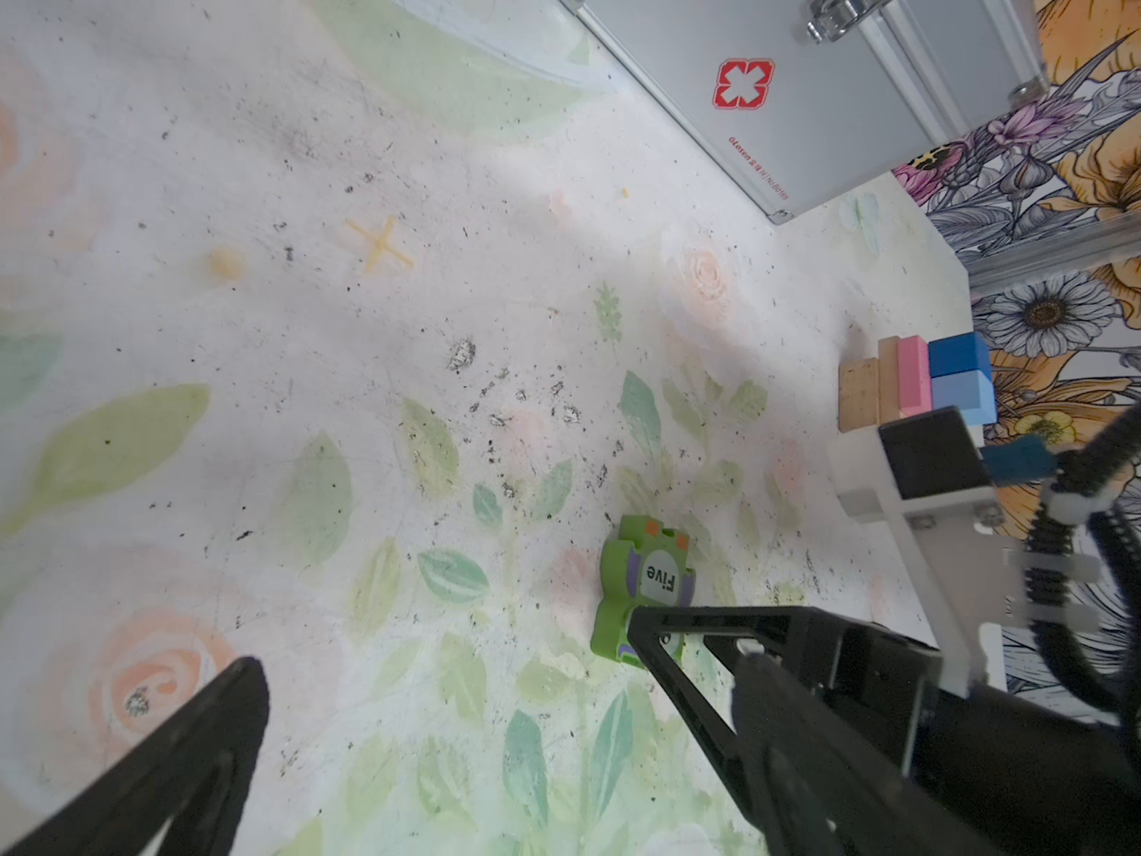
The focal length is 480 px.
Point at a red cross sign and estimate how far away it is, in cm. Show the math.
Position in the image: (743, 83)
Endpoints: (716, 83), (769, 85)
Apparent size = sqrt((769 - 716)^2 + (85 - 83)^2) = 53 px
Physical size: about 3.4 cm
Depth = focal length * physical size / apparent size = 480 * 3.4 / 53 = 30.8 cm
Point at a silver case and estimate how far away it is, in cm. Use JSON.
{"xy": [857, 126], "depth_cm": 32.6}
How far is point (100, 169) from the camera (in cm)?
16.7
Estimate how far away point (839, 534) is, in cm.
39.5
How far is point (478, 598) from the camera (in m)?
0.22
